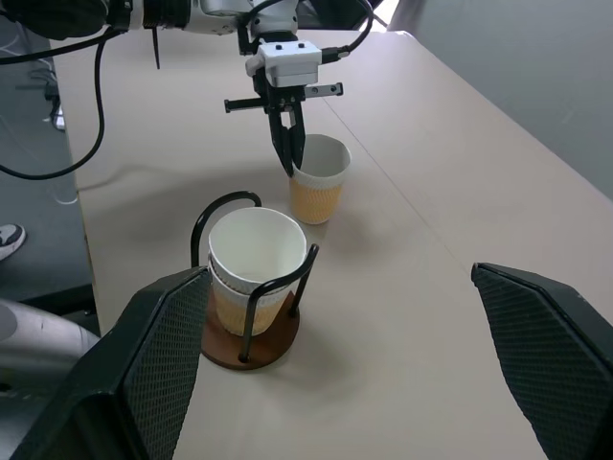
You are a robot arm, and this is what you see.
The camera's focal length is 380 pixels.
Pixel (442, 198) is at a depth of 21.6 in.
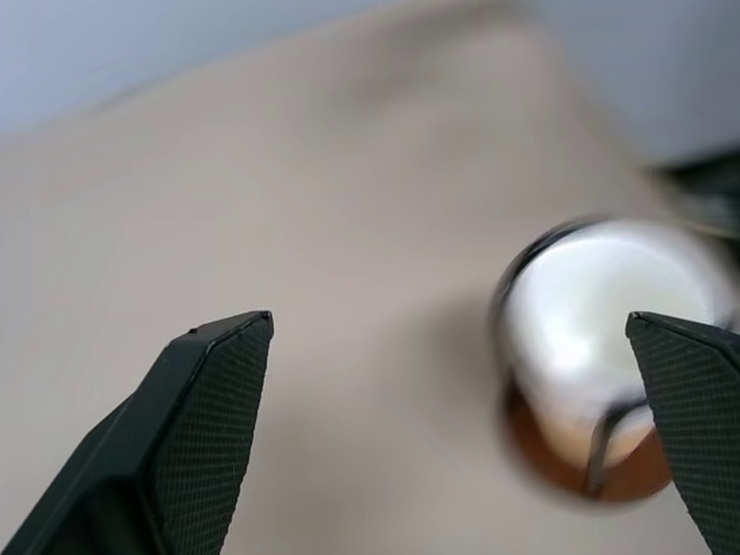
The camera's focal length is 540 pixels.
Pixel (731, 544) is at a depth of 2.8 in.
